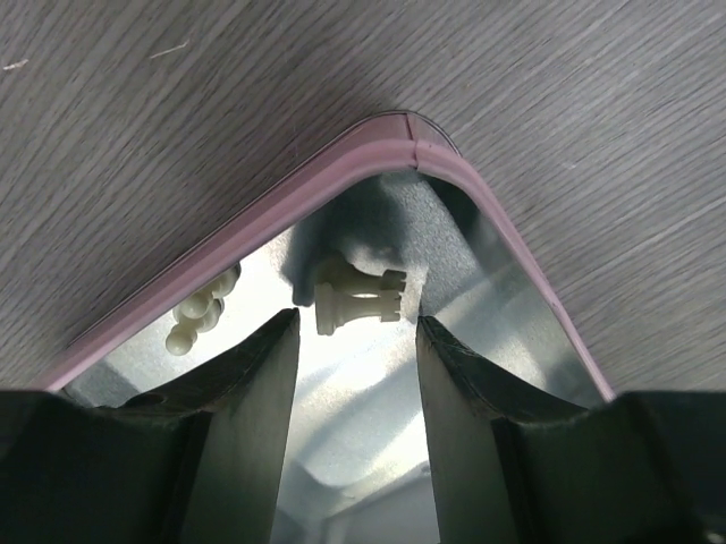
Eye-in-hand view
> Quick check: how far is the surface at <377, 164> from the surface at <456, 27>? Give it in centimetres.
6.3 cm
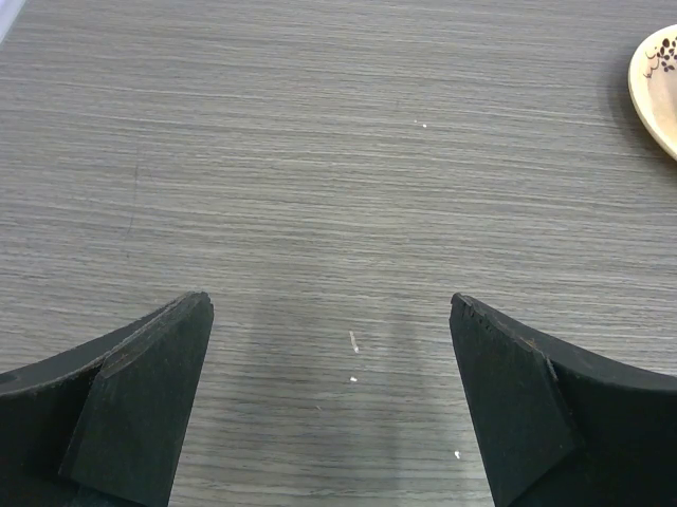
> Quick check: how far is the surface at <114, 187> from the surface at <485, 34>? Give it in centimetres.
27.0 cm
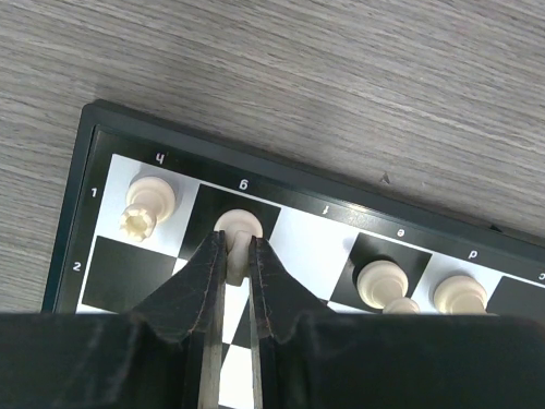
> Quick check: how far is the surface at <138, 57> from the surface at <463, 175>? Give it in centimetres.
13.7 cm
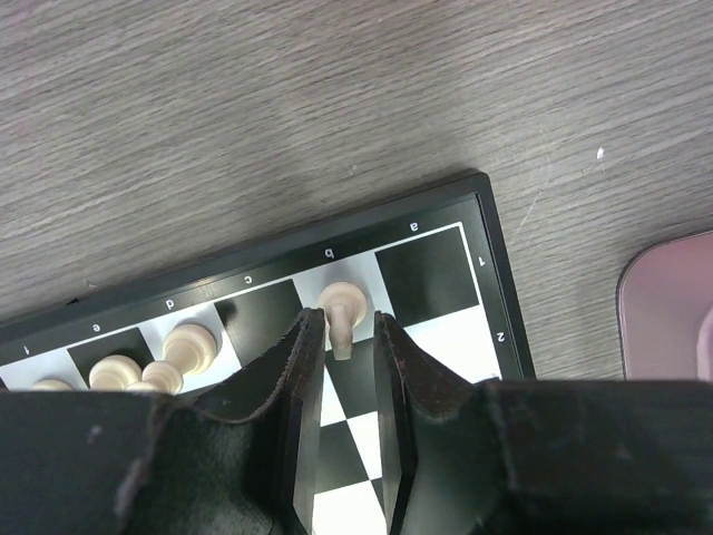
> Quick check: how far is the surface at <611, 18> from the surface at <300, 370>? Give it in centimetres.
15.9 cm
